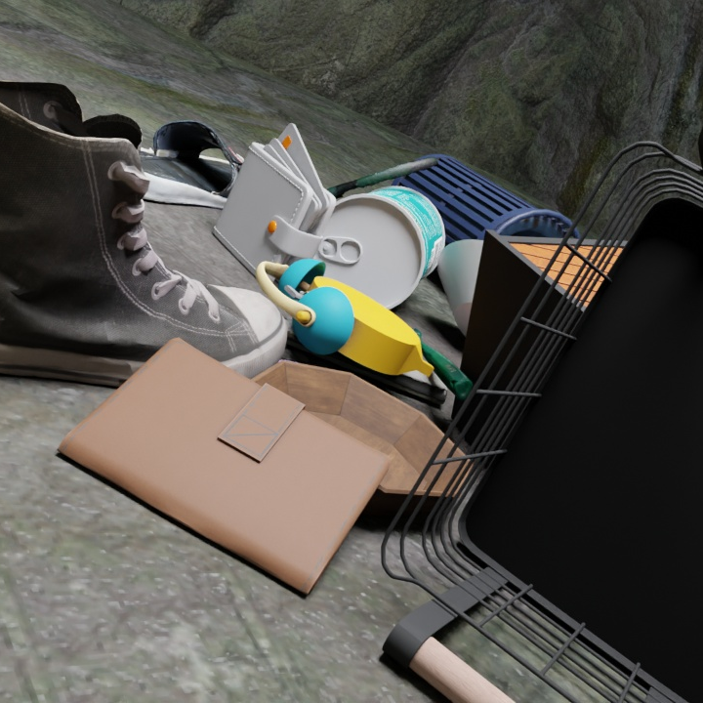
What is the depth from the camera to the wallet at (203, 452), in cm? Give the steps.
Edges: (114, 391), (352, 527)
True size parallel to the image plane ≈ 12.1 cm
Size in the image = √((352 − 114)² + (527 − 391)²) = 274 px
Focal length ≈ 900 px
Depth = focal length × true size ÷ size in the image = 900 × 12.1 ÷ 274 = 39.7 cm
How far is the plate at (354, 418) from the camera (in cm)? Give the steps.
Edges: (281, 360), (402, 503)
True size parallel to the image plane ≈ 10.1 cm
Size in the image = √((402 − 281)² + (503 − 360)²) = 187 px
Depth = focal length × true size ÷ size in the image = 900 × 10.1 ÷ 187 = 48.6 cm
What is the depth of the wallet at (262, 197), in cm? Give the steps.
Edges: (301, 133), (212, 234)
True size parallel to the image plane ≈ 11.0 cm
Size in the image = √((301 − 212)² + (234 − 133)²) = 135 px
Depth = focal length × true size ÷ size in the image = 900 × 11.0 ÷ 135 = 73.3 cm
